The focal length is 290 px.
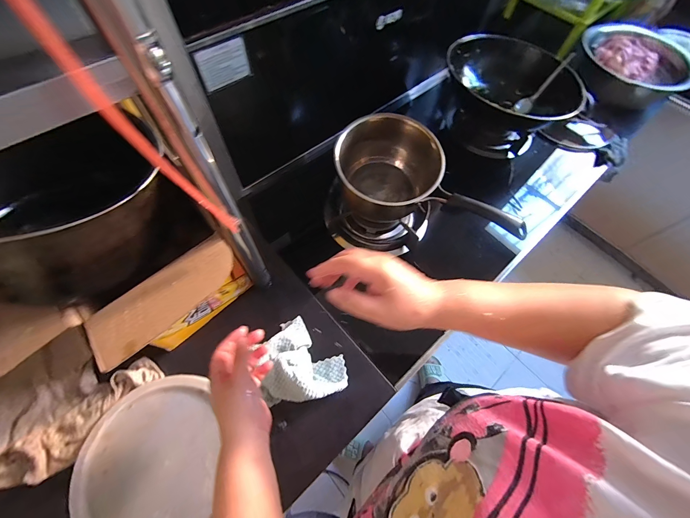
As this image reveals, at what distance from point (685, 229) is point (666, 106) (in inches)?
22.69

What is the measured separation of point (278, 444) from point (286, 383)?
0.320 ft

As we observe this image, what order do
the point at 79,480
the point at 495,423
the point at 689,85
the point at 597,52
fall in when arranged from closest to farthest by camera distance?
the point at 495,423, the point at 79,480, the point at 689,85, the point at 597,52

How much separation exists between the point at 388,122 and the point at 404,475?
531mm

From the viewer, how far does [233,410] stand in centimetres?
31.8

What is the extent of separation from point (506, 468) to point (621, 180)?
65.31 inches

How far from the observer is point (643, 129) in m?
1.13

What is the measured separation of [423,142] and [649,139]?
1.23 meters

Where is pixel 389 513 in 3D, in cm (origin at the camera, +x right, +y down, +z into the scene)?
(3.4, 19.6, 22.4)

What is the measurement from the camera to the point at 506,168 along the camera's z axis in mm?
889

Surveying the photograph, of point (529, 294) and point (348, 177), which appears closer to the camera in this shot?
point (529, 294)

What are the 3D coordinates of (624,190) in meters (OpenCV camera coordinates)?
(1.263, -0.309, 1.316)

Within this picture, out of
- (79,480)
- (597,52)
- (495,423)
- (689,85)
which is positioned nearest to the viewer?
(495,423)

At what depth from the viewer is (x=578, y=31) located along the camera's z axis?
2.867 ft

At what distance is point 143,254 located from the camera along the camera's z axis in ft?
1.17

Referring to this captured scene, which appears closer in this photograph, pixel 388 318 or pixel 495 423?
pixel 495 423

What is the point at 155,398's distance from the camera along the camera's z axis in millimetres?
462

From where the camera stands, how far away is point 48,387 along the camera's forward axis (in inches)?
18.48

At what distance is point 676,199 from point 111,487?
1979 mm

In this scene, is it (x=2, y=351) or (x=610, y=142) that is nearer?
(x=2, y=351)

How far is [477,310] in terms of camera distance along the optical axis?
280 mm

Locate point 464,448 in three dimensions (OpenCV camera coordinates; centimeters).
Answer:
(9.1, 14.4, 22.2)

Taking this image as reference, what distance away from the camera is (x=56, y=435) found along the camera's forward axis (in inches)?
17.09
